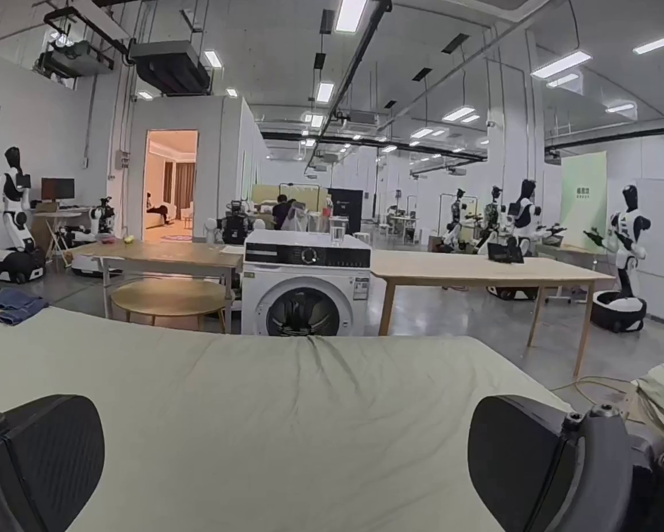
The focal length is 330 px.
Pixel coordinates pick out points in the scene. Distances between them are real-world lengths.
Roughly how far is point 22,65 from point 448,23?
27.751 ft

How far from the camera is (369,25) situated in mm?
3752

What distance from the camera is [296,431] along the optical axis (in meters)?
0.619

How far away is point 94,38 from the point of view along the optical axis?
374.2 cm

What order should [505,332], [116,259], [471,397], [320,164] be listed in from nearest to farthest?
[471,397], [116,259], [505,332], [320,164]

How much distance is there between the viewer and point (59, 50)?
317.5 centimetres

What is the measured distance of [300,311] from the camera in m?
1.629

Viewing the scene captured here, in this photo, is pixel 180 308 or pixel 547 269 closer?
pixel 180 308

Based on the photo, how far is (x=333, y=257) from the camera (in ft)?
4.801

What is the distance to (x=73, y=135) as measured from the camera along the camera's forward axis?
4380 mm

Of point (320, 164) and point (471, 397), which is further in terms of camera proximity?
point (320, 164)

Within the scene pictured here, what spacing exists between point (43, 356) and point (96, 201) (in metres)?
5.691

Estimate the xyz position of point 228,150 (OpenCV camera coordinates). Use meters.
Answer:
(-1.995, -2.254, 5.873)

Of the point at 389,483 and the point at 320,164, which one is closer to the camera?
the point at 389,483

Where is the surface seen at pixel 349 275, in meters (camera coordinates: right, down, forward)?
(0.081, 0.045, 1.491)

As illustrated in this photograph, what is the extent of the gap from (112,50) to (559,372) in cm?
781.5

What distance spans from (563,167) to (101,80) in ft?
27.670

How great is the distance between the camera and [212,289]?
79.54 inches

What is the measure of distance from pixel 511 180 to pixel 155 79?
22.888 ft

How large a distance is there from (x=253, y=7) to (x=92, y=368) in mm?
7126

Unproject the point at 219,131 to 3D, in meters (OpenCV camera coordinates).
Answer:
(-2.160, -2.623, 5.764)

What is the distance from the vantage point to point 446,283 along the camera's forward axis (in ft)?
4.980

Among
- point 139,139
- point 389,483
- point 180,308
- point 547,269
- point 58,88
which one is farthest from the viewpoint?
point 139,139
